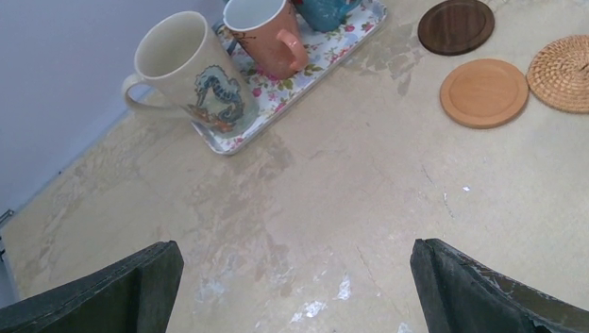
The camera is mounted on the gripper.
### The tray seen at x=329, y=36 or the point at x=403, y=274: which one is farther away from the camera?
the tray seen at x=329, y=36

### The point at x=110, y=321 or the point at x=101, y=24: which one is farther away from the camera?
the point at x=101, y=24

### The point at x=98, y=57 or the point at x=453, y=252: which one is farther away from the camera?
the point at x=98, y=57

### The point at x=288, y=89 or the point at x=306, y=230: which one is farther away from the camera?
the point at x=288, y=89

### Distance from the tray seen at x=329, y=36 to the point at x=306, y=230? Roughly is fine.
roughly 0.28 meters

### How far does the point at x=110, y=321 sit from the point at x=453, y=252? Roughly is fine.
roughly 0.10 meters

